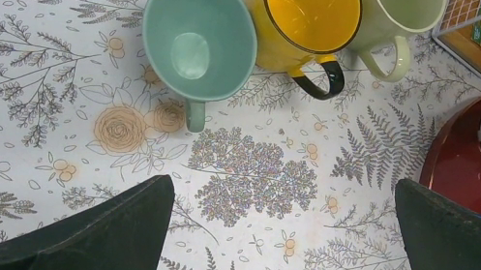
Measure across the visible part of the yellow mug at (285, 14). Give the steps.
Physical span: about 9.1 cm
Endpoints: (246, 4), (355, 32)
Apparent span = sqrt((355 - 246)^2 + (32 - 4)^2) = 113 px
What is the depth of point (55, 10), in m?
0.298
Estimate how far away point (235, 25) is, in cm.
31.1
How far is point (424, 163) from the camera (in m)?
0.438
